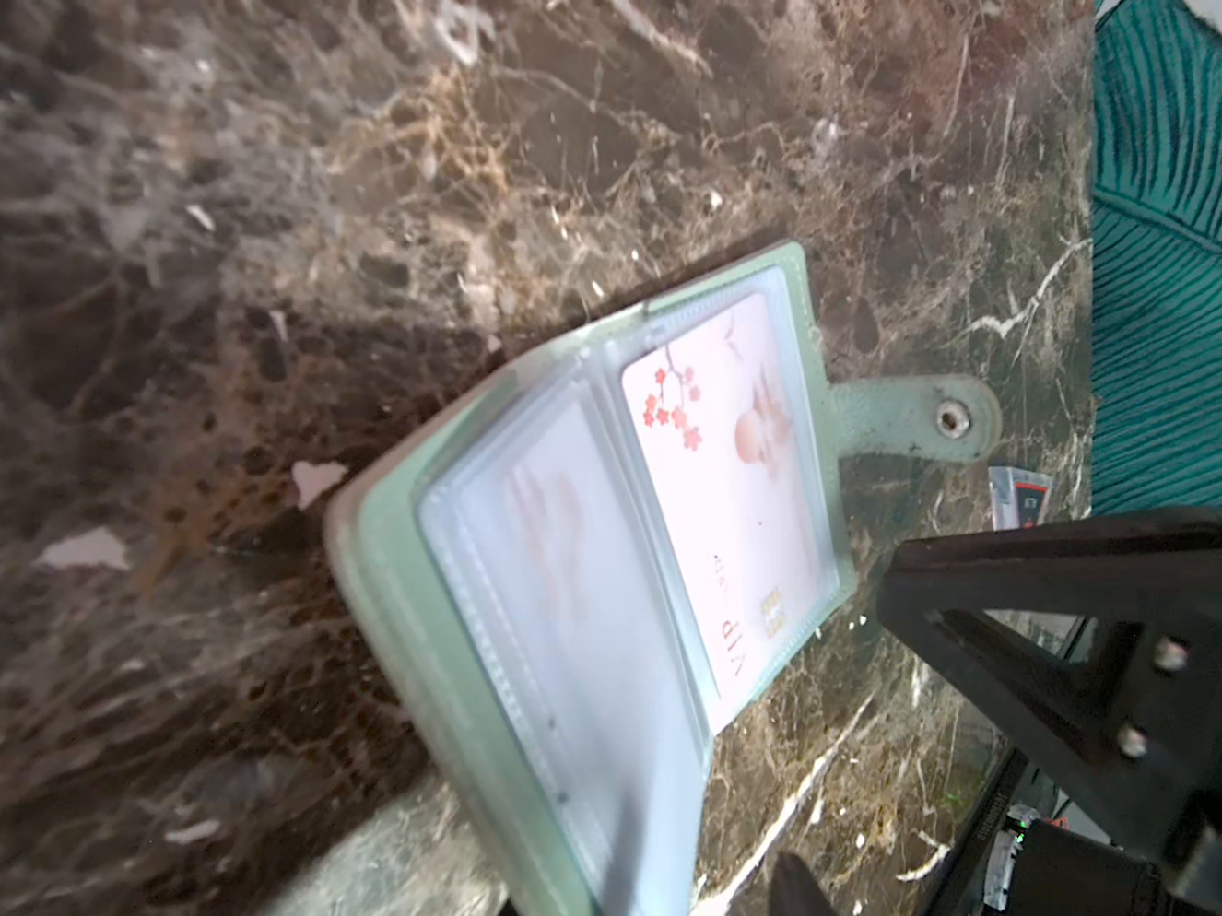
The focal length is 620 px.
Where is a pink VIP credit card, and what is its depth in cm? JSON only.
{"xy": [705, 389], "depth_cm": 14.7}
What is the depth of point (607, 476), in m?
0.125
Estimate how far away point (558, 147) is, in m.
0.121
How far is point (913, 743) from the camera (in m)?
0.266
